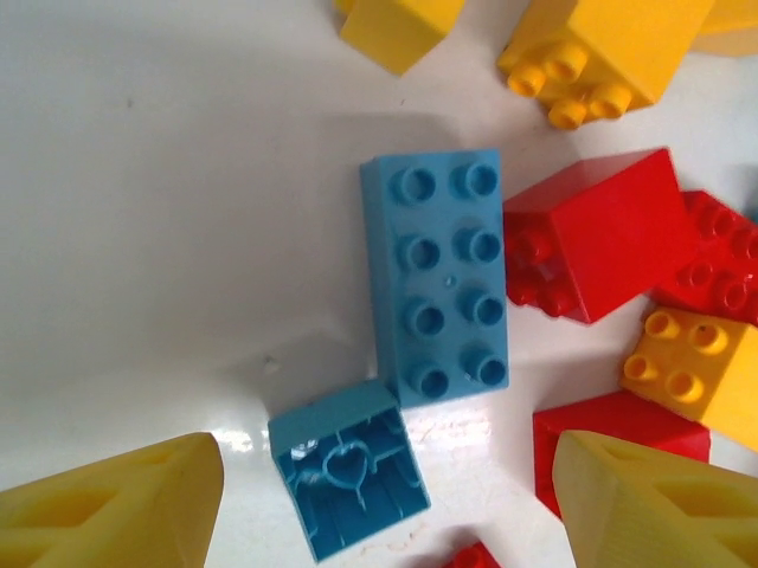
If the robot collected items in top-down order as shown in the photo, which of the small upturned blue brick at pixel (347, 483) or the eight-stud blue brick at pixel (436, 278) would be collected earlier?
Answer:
The eight-stud blue brick
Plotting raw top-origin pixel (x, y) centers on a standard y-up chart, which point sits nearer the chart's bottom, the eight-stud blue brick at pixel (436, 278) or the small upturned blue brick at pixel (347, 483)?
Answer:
The eight-stud blue brick
